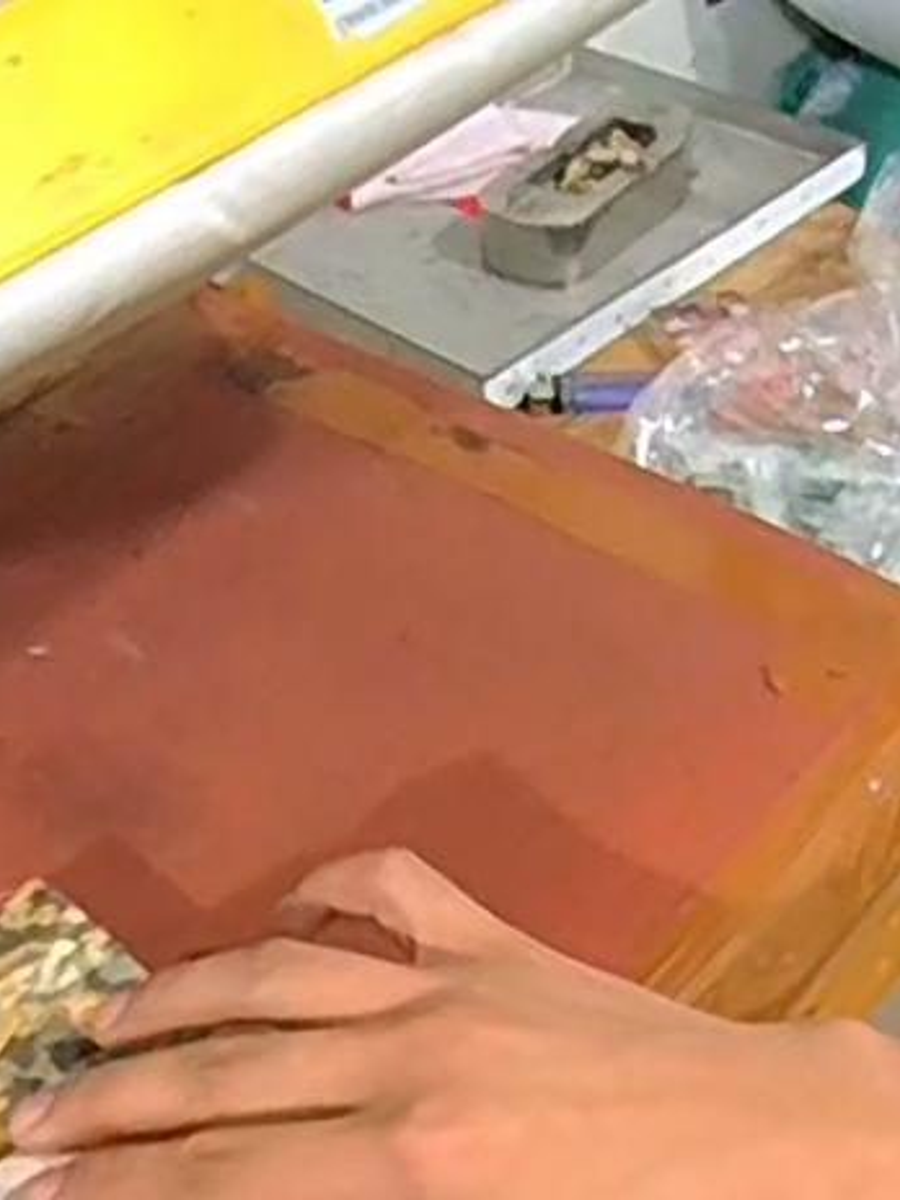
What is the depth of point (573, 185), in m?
0.948
